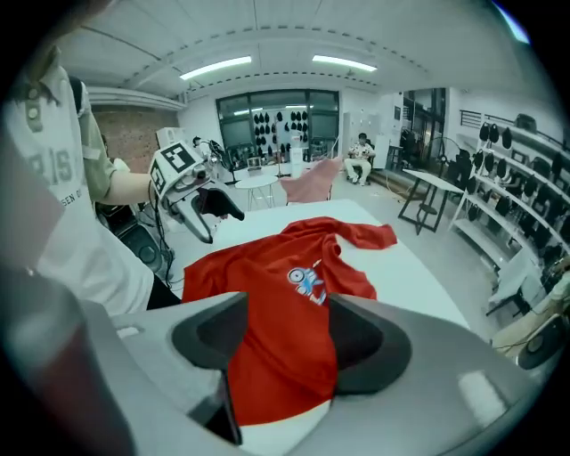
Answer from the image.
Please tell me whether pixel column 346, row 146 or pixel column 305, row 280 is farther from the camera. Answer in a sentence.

Pixel column 346, row 146 is farther.

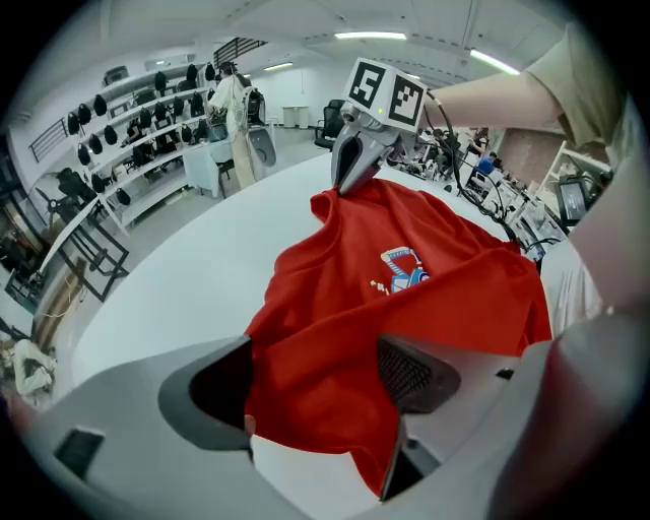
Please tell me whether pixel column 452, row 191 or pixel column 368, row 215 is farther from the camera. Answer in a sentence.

Pixel column 452, row 191 is farther.

